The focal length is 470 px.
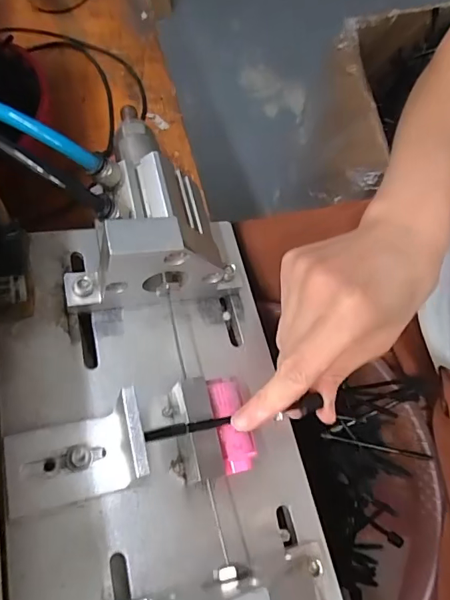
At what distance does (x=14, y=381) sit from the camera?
24.9 centimetres

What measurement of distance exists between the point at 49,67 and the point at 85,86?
1.55 inches

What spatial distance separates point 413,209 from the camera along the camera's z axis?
0.879ft

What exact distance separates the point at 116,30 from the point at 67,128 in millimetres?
116

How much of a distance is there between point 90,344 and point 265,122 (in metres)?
1.144

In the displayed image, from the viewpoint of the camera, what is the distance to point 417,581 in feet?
1.407

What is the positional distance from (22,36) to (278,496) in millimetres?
420

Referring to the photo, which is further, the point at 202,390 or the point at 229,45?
the point at 229,45

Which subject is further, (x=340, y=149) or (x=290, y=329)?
(x=340, y=149)

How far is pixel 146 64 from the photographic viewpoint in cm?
40.1

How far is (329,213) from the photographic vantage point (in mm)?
508

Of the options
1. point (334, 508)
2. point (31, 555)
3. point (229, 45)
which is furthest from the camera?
point (229, 45)

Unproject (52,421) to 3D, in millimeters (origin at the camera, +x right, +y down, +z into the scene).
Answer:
(-90, 62, 242)

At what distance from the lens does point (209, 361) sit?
0.933ft

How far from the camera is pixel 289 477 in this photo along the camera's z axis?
0.889 ft

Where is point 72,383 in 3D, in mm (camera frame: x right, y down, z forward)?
(-84, 45, 256)

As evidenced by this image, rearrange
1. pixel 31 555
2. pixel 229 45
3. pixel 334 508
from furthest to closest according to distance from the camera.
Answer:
1. pixel 229 45
2. pixel 334 508
3. pixel 31 555

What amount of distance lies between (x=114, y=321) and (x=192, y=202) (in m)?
0.085

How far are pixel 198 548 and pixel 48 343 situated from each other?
134 millimetres

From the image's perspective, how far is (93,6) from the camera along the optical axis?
0.423 m

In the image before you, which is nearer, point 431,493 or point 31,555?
point 31,555

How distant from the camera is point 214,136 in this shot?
1.209m

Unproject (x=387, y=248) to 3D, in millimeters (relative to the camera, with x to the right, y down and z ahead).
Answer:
(83, -28, 246)
